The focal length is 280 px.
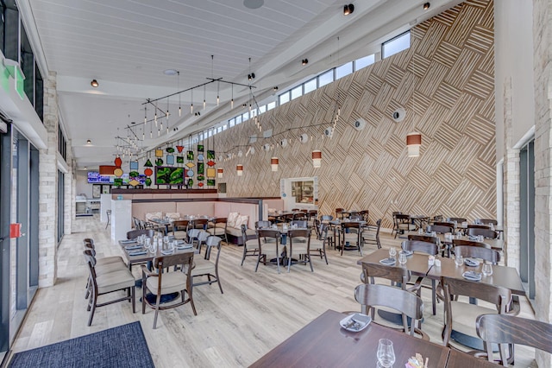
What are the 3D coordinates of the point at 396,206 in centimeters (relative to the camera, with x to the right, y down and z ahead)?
(422, 77, 976)

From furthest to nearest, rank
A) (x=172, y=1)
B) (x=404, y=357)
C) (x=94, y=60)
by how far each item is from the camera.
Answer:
(x=94, y=60) > (x=172, y=1) > (x=404, y=357)

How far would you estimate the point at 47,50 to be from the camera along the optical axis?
4723 millimetres

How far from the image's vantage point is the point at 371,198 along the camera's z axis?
413 inches

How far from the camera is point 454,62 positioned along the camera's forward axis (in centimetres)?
827

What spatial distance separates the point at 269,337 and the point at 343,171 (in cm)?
917

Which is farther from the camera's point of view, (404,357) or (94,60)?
(94,60)

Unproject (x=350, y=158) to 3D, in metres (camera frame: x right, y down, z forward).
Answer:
(3.00, -1.02, 11.18)

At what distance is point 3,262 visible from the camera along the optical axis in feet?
9.70

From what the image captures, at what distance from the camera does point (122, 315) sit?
3.62 m

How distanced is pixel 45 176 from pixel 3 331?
2.78 metres

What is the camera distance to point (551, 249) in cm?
200

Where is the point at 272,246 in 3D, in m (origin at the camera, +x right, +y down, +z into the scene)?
(-0.06, 1.24, 5.53)

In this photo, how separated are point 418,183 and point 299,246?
5578mm

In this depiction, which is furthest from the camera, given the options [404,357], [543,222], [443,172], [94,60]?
[443,172]

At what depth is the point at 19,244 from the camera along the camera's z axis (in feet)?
13.1

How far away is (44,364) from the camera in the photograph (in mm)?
2611

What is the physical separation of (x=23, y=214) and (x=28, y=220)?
0.43 ft

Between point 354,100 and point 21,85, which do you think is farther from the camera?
point 354,100

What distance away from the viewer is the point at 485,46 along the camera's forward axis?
301 inches

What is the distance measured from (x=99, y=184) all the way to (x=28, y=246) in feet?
72.7

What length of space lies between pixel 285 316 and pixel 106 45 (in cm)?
521

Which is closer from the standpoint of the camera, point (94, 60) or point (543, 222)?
point (543, 222)
